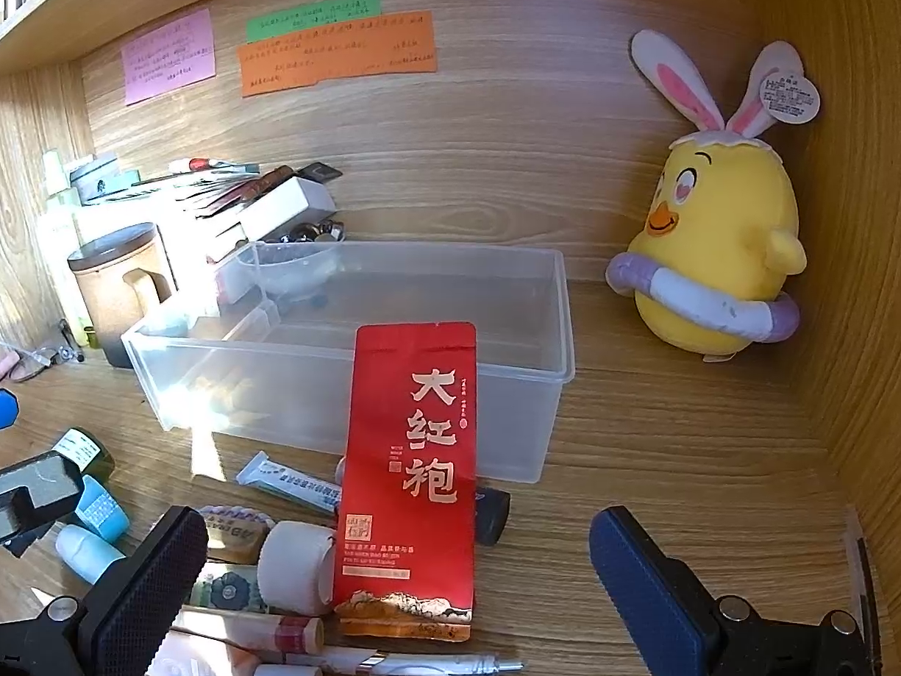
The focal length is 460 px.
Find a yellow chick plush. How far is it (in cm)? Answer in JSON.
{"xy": [713, 253], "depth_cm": 23.7}
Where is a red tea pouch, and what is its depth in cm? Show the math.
Pixel: (407, 502)
Opposite edges: (344, 478), (475, 482)
Size in pixels = sqrt((475 - 344)^2 + (482 - 478)^2) = 131 px
Real size: about 5.3 cm
Depth = focal length * real size / size in pixels = 460 * 5.3 / 131 = 18.6 cm
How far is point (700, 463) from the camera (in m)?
0.22
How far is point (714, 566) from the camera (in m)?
0.17
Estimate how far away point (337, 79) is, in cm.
36.8
